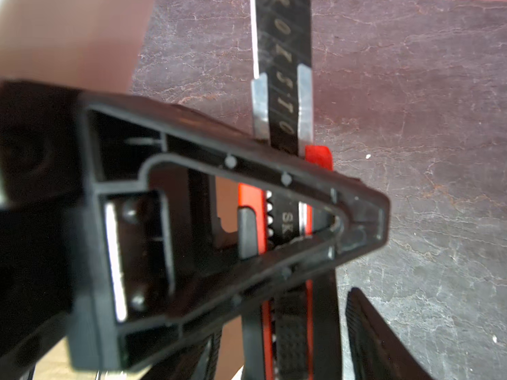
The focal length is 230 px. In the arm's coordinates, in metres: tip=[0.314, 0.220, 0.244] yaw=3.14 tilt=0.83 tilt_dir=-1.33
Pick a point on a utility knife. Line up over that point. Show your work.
Utility knife: pixel (283, 78)
Going straight down, the gripper lands at: (278, 303)
Gap right in the image ≈ 0.012 m
Gap up in the image ≈ 0.071 m
Image right, in the arm's axes = (cos(yaw), sin(yaw)) = (cos(3.14), sin(3.14)) = (-1.000, 0.002)
Image up, in the arm's axes = (-sin(yaw), cos(yaw)) = (-0.002, -1.000)
Move = gap right × image right + gap up × image up = 0.012 × (-1.000, 0.002) + 0.071 × (-0.002, -1.000) = (-0.012, -0.071) m
Goal = tip + move = (0.314, 0.220) + (-0.012, -0.071) = (0.302, 0.149) m
Distance to move = √((-0.012)² + (-0.071)²) = 0.072 m
Lined up before moving (within 0.02 m)? 0.072 ≥ 0.02, so no
